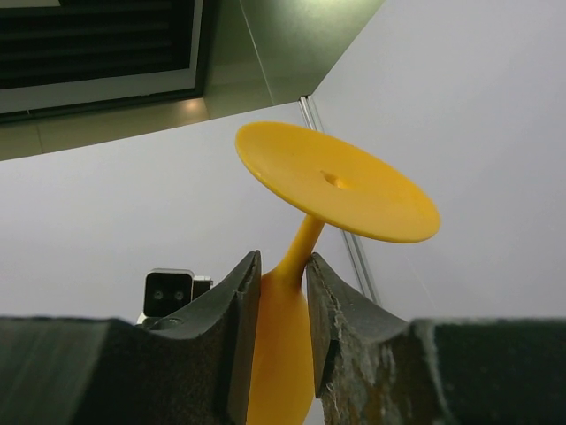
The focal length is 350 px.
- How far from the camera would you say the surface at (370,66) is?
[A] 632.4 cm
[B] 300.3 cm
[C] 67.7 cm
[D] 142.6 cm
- C
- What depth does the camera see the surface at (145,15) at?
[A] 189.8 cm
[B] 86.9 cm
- A
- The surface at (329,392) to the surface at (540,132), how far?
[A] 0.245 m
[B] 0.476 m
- B
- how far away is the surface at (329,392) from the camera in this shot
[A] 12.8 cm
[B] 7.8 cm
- B
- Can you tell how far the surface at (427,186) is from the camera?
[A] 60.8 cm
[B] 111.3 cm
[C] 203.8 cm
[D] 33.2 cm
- A
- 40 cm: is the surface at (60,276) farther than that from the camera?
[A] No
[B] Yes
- B
